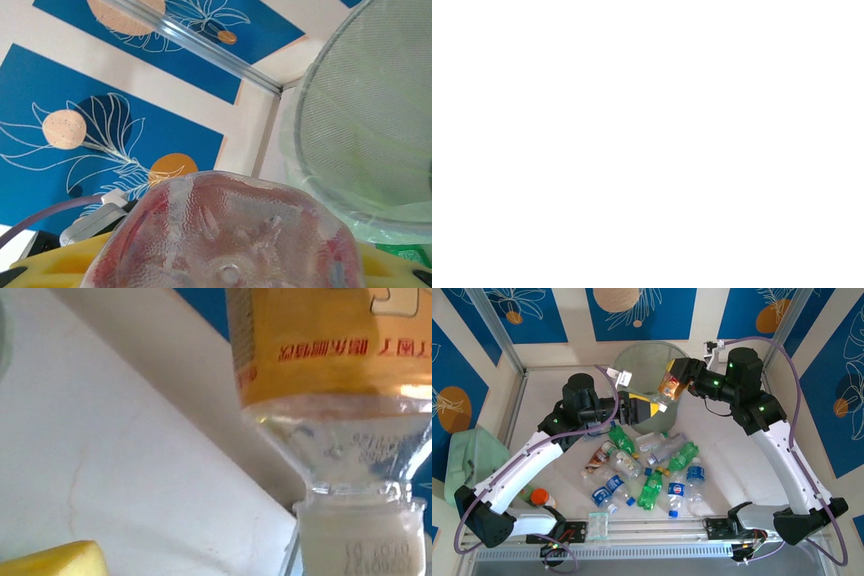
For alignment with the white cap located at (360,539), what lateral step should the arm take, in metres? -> 0.017 m to the right
